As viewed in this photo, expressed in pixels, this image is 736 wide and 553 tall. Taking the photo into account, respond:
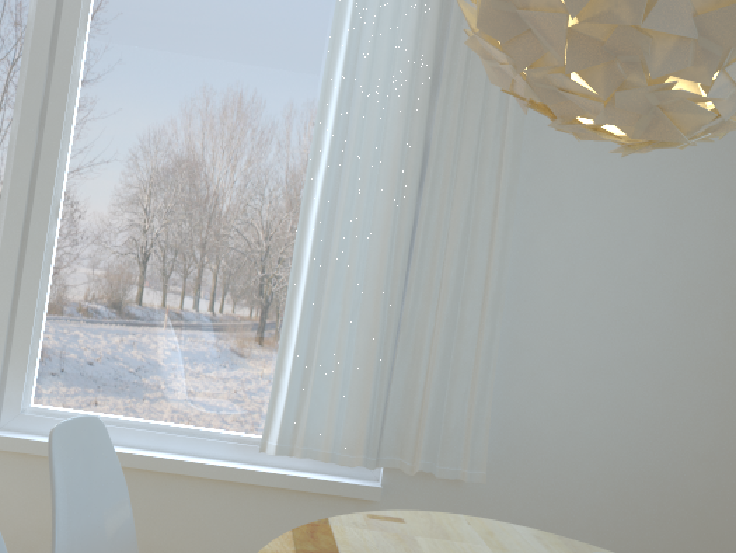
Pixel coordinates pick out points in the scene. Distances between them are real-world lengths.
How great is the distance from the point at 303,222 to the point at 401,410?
0.74 metres

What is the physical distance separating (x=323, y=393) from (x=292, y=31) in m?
1.29

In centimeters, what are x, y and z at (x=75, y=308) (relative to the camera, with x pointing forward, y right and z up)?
(436, -104, -11)

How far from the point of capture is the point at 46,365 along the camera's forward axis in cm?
436

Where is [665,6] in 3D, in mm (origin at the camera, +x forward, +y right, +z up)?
(1818, 433, 394)

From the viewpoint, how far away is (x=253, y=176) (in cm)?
441

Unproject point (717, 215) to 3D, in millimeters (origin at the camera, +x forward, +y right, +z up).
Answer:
(4501, 1250, 220)

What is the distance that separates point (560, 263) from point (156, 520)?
1.68m

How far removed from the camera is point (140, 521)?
432cm

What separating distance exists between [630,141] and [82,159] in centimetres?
262

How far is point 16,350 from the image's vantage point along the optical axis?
14.1 feet

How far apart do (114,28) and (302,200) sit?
35.6 inches

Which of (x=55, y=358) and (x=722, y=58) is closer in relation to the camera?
(x=722, y=58)

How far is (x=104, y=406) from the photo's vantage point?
4382mm

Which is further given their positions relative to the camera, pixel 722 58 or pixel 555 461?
pixel 555 461

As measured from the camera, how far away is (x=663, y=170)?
4.47 metres

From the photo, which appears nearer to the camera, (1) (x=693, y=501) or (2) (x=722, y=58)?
(2) (x=722, y=58)

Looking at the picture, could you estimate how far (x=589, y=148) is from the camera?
444 centimetres

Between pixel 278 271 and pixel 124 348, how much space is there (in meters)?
0.61

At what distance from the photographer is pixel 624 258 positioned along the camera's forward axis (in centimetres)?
447

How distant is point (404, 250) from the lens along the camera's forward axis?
4274mm
